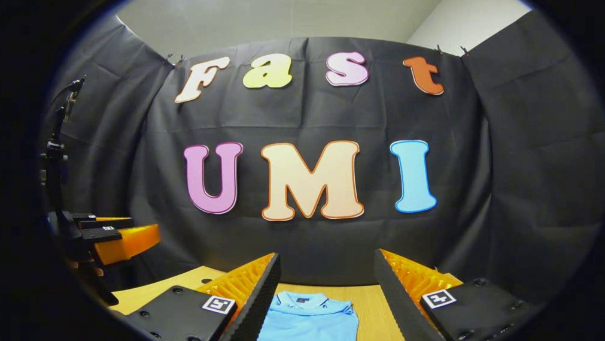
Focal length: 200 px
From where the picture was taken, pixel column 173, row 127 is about 0.677 metres away.
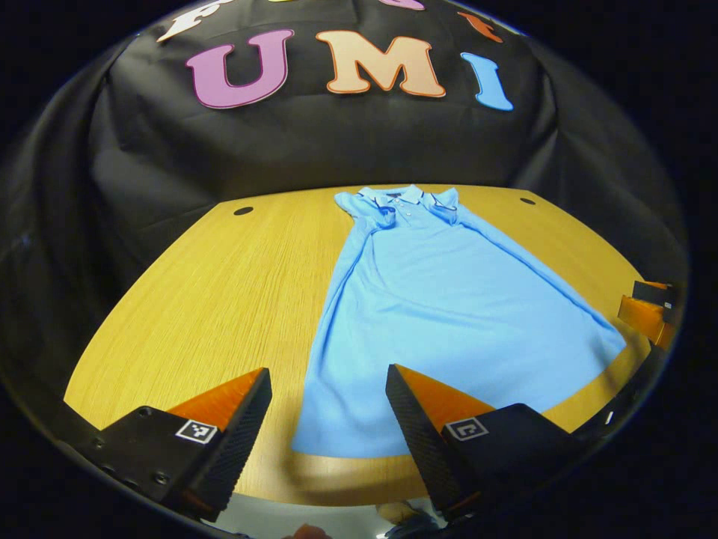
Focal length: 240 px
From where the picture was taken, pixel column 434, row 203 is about 0.466 metres away.
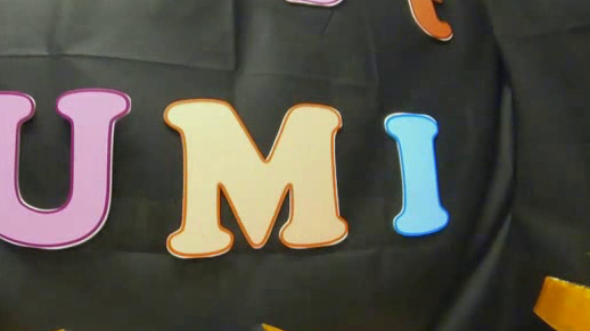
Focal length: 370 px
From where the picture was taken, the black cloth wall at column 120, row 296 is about 0.504 metres away.
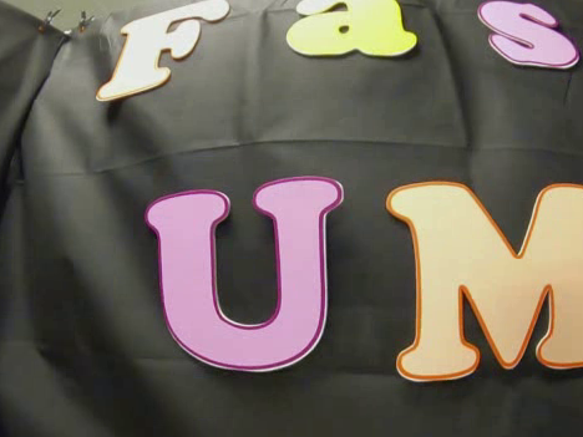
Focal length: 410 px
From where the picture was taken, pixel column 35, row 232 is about 0.650 metres away.
